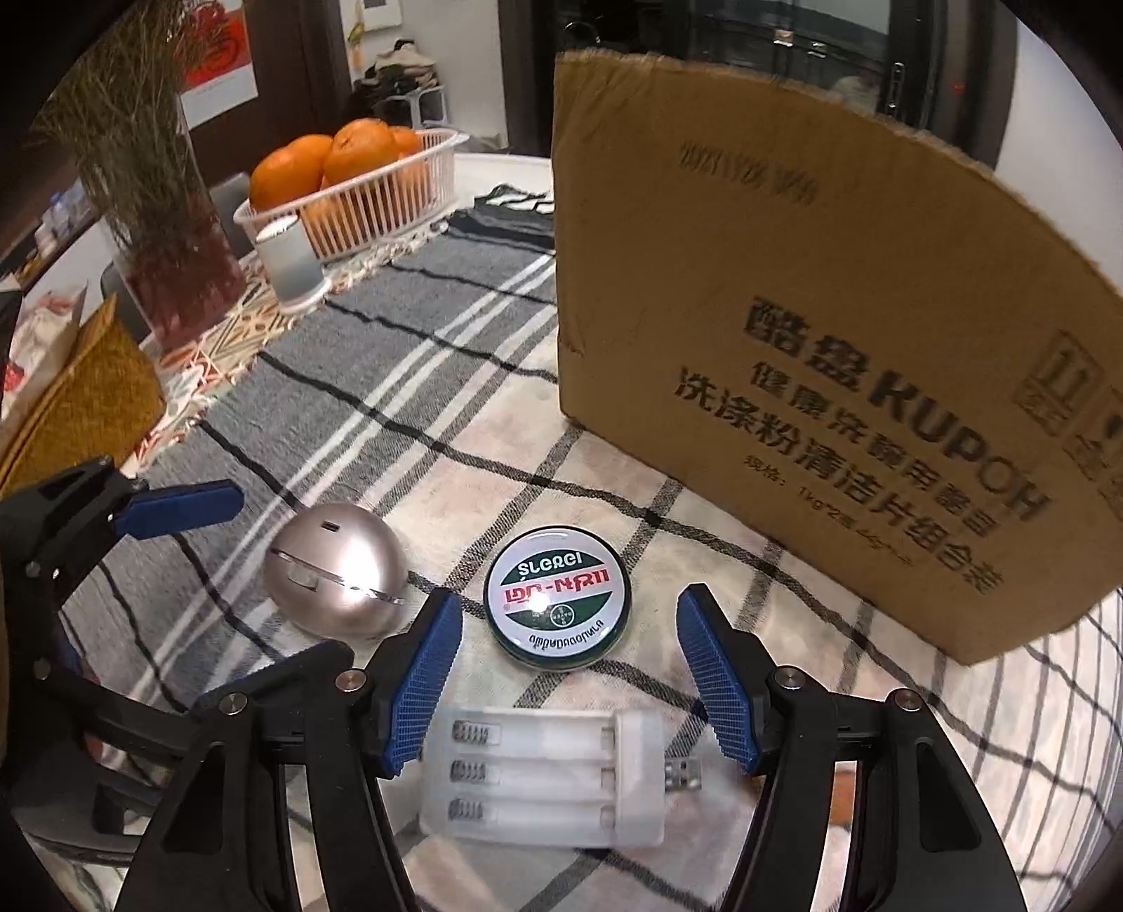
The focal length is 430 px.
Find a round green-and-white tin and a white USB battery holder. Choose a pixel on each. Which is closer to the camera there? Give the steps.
Round green-and-white tin: at (559, 602), depth ~ 13.4 cm
White USB battery holder: at (554, 785), depth ~ 11.2 cm
Compare the depths: 11.2 < 13.4
Closer: white USB battery holder
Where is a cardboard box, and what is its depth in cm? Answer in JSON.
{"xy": [806, 337], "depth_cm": 9.2}
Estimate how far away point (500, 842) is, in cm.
9.9
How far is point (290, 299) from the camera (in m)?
0.269
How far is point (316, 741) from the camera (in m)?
0.056
